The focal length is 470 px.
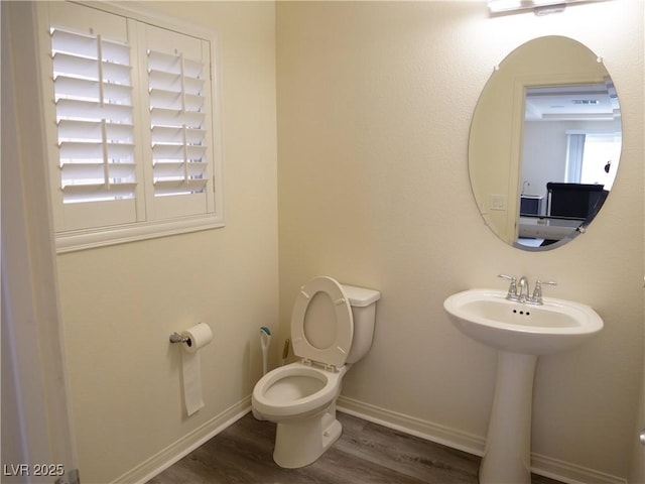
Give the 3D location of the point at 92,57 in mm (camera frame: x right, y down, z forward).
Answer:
(-895, -715, 1819)

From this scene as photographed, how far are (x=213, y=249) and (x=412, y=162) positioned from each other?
114 centimetres

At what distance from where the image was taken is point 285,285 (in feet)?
9.80

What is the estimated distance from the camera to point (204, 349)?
2.48 metres

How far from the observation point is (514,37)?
6.90 ft

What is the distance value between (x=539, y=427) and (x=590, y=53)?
1.71 metres

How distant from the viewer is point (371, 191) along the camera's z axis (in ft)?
8.45

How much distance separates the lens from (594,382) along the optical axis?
212cm

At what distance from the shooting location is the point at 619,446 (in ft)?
6.89

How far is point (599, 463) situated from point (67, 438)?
232cm

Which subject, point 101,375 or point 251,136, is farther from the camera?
point 251,136

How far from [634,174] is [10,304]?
2.19 m

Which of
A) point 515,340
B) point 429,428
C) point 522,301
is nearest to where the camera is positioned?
point 515,340

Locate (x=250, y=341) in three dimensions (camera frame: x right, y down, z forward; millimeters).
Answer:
(-433, 597, 2816)

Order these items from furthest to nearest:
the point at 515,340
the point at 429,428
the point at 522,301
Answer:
1. the point at 429,428
2. the point at 522,301
3. the point at 515,340

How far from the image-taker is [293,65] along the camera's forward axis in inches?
108

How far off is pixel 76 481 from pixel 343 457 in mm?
1872

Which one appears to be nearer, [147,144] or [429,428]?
[147,144]

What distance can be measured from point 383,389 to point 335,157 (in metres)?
1.36

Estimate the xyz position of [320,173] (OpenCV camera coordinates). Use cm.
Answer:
(-1, -40, 273)

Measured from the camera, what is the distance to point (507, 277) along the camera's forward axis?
2227mm

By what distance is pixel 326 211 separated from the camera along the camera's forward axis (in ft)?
9.02

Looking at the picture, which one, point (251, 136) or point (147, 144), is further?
point (251, 136)
